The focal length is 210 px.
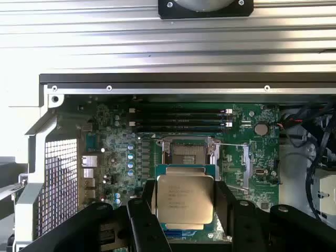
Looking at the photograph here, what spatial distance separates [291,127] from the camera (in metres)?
0.34

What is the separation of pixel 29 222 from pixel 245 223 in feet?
0.62

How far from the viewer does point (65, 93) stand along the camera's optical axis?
0.18 meters

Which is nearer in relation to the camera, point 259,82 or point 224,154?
point 259,82

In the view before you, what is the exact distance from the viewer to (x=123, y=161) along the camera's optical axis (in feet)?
1.09

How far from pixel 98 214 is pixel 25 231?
14.1cm

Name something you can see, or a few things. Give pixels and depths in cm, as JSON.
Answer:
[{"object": "green circuit board", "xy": [252, 157], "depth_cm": 32.5}, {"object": "small flat square cpu", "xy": [184, 197], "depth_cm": 14.0}]

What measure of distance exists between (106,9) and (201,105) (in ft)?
0.78

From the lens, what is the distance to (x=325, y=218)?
1.003 feet

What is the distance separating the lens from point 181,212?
140 millimetres

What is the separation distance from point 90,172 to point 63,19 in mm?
274

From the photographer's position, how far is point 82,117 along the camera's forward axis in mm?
258

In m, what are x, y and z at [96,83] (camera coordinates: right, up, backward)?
(-0.063, 0.039, -0.180)

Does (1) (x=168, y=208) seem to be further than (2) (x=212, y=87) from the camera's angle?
No

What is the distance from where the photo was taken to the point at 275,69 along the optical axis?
345 mm

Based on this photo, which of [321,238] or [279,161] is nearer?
[321,238]

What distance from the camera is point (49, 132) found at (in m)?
0.20

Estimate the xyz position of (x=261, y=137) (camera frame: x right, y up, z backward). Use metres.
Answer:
(0.148, -0.015, -0.324)
